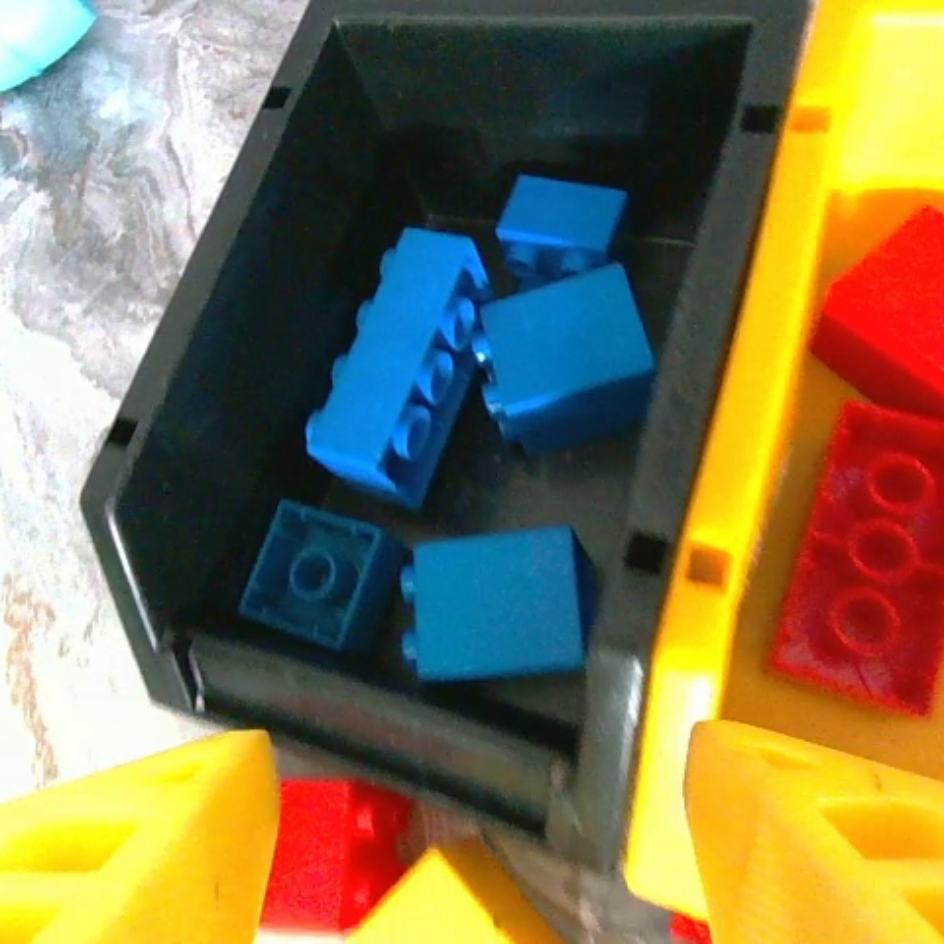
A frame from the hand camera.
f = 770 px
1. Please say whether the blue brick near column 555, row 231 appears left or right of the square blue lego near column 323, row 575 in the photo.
right
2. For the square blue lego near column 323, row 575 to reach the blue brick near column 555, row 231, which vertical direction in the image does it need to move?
up
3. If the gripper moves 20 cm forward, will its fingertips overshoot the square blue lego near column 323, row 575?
yes
